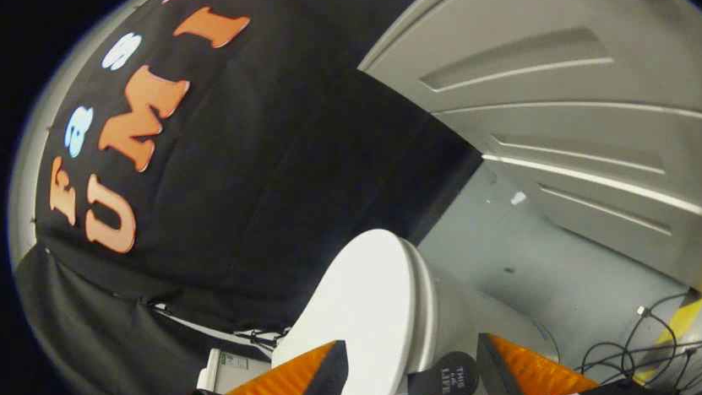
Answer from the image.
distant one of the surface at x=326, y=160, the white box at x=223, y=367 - The surface at x=326, y=160.
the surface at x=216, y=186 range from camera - 104.6 centimeters.
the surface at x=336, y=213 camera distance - 126.6 centimeters.
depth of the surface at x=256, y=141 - 101.3 centimeters.
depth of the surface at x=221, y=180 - 104.1 centimeters.
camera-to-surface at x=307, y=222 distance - 124.8 centimeters.
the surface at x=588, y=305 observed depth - 28.9 centimeters.
